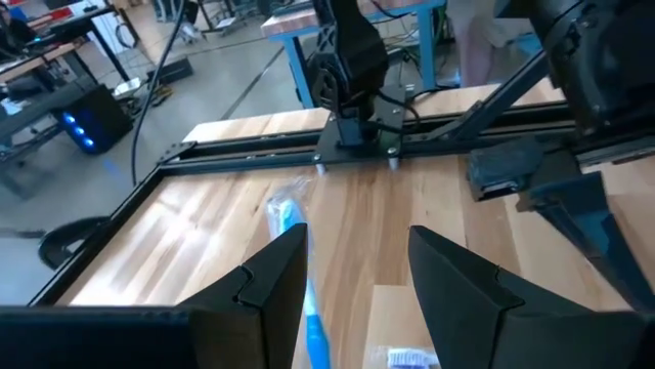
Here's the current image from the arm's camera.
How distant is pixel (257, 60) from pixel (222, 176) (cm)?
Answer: About 363.2 centimeters.
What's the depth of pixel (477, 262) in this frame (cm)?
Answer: 7.7 centimeters.
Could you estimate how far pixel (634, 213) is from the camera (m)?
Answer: Somewhere near 0.309 meters.
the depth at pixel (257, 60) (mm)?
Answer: It's 3821 millimeters away.
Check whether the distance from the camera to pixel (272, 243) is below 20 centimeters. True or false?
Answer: true
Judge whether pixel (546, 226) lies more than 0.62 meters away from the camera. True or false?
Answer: false
